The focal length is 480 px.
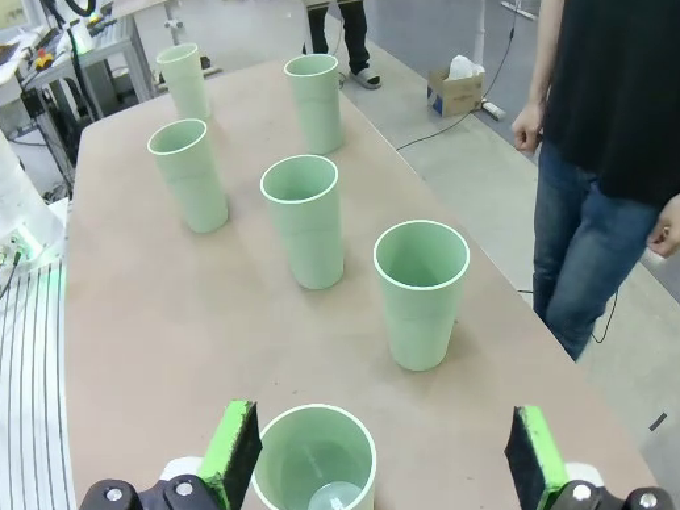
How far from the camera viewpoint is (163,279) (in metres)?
0.721

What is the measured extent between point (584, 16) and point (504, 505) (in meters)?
0.645

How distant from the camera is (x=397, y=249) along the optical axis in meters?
0.487

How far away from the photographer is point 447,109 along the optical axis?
7.720 feet

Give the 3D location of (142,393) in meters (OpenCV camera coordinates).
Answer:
(-0.261, 0.181, 0.581)

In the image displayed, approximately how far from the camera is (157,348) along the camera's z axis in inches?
24.65

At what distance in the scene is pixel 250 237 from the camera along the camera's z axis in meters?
0.732

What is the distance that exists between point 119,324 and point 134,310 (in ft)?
0.107

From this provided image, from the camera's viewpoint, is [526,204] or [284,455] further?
[526,204]

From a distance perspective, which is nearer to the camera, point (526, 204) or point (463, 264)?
point (463, 264)

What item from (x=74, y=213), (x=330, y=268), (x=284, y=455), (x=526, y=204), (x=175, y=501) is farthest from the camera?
(x=526, y=204)

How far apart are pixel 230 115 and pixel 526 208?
4.179ft

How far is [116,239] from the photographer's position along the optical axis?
832 millimetres

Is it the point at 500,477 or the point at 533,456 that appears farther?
the point at 500,477

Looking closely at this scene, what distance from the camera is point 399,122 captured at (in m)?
2.428

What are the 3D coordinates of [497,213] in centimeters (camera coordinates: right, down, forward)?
(62.8, -16.8, 184.3)

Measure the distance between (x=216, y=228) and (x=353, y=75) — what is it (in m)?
2.363

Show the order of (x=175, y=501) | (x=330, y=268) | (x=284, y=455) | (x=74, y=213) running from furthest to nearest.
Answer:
1. (x=74, y=213)
2. (x=330, y=268)
3. (x=284, y=455)
4. (x=175, y=501)

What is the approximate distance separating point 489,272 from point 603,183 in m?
0.319

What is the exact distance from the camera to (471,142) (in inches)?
86.33

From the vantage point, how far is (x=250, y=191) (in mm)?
815

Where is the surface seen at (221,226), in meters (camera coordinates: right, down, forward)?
(-0.194, -0.047, 0.770)

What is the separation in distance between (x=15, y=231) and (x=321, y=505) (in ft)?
2.684
